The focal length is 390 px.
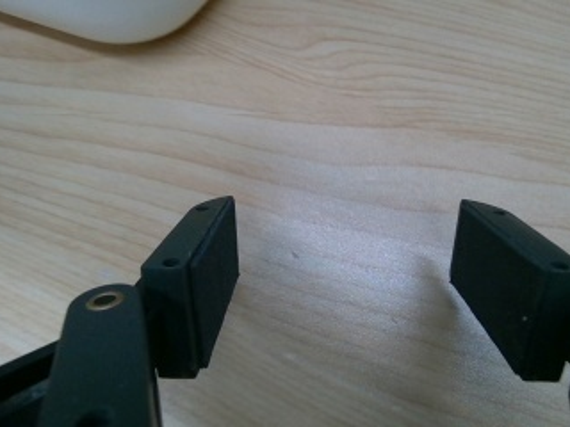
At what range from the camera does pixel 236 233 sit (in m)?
0.110

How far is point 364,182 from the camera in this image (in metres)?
0.122

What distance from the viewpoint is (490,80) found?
0.138 metres

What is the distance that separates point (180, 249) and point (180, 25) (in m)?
0.102

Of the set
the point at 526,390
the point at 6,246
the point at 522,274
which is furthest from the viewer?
the point at 6,246

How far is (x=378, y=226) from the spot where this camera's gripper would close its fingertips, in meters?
0.012

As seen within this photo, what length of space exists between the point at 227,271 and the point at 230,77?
83mm

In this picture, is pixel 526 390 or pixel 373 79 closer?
pixel 526 390

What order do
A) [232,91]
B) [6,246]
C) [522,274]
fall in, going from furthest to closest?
[232,91]
[6,246]
[522,274]

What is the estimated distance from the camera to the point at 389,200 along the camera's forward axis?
119 millimetres

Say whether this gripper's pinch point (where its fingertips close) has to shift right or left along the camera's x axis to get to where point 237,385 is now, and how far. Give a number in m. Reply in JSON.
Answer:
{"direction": "left", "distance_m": 0.029}

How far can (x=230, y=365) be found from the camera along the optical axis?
0.333 feet

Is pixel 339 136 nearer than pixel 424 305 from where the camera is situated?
No

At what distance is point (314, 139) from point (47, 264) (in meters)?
0.088

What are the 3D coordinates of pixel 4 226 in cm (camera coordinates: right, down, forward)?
(-8.2, 0.4, 12.0)

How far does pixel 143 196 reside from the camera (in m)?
0.123

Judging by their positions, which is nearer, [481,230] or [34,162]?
[481,230]

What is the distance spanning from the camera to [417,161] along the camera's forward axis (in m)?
0.125

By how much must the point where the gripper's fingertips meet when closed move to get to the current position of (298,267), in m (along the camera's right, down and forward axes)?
(-0.014, 0.009, 0.000)

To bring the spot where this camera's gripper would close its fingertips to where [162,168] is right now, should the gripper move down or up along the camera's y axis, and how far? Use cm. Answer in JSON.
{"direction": "up", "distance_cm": 2.1}

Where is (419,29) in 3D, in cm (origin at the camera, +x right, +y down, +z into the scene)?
(5.4, -7.3, 14.9)

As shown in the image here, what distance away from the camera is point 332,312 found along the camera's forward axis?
0.106 metres

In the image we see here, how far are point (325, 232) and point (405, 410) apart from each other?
5.2cm

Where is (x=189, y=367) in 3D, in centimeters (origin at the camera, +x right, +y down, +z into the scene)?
(-1.7, 2.7, 7.0)

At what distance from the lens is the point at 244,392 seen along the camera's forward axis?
9.9cm

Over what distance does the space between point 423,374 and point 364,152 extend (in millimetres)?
69

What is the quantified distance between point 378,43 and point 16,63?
134mm
